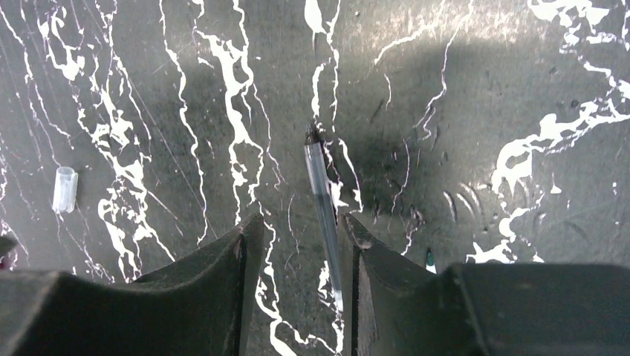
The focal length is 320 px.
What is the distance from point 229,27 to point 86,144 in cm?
15.4

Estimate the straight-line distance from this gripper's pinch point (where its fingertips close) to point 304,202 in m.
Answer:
0.050

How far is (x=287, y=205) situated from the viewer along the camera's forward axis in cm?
20.3

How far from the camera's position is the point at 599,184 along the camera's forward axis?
146 mm

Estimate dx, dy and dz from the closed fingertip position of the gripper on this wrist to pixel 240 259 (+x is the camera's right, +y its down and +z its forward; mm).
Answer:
(-15, 7, -50)

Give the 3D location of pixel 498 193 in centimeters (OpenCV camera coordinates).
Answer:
(9.2, 0.6, 16.2)

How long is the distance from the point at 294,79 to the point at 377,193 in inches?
3.07

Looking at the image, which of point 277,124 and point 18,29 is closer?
point 277,124

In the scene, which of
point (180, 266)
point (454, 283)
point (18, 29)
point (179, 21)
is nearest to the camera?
point (454, 283)

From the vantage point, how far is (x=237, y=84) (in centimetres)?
18.7

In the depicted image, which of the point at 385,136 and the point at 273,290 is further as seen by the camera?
the point at 273,290

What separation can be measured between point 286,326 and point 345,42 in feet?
0.648

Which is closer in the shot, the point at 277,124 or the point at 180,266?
the point at 180,266

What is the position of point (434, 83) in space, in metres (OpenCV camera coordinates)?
(0.057, -0.047, 0.155)

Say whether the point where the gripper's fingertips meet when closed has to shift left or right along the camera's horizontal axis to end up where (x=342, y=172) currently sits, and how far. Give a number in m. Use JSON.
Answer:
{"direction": "right", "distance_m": 0.023}

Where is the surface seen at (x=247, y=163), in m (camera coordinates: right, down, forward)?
(-0.043, -0.011, 0.203)

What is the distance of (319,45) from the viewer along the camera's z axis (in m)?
0.166

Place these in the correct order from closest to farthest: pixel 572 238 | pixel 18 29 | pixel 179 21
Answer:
pixel 572 238 < pixel 179 21 < pixel 18 29

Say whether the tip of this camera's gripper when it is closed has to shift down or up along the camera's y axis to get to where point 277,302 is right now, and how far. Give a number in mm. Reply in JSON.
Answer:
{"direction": "down", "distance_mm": 70}

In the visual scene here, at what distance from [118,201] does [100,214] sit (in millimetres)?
28

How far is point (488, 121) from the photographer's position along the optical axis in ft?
0.500

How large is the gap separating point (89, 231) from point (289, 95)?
225 mm

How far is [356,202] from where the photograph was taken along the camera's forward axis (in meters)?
0.188

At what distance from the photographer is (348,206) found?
0.624 ft

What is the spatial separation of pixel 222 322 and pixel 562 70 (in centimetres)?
16.4

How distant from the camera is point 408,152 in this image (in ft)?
0.555

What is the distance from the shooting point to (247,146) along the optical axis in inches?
7.82
